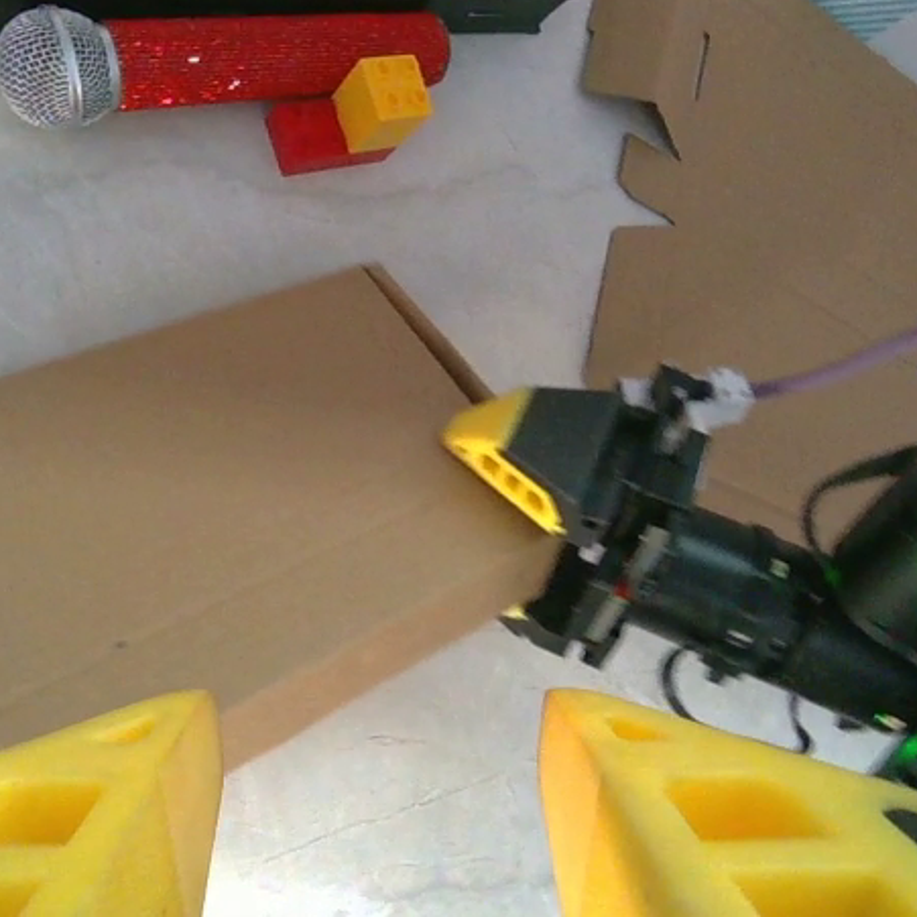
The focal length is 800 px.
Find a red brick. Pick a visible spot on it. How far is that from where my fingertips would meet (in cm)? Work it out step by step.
Where the fingertips would meet: at (381, 733), depth ~ 9.3 cm
Red brick: at (316, 141), depth ~ 41.0 cm
Forward = object depth - fingertip depth = 41.0 - 9.3 = 31.7 cm
Right of the fingertips ~ -3.1 cm
Down from the fingertips ~ -18.5 cm
Straight-line distance = sqrt(forward**2 + right**2 + down**2) = sqrt(31.7**2 + (-3.1)**2 + (-18.5)**2) = 36.8 cm
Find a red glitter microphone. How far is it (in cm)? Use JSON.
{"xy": [265, 59], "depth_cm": 38.4}
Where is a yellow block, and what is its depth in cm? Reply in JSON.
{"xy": [381, 94], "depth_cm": 38.6}
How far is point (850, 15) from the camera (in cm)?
64.5
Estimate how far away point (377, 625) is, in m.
0.278
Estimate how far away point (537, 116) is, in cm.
50.2
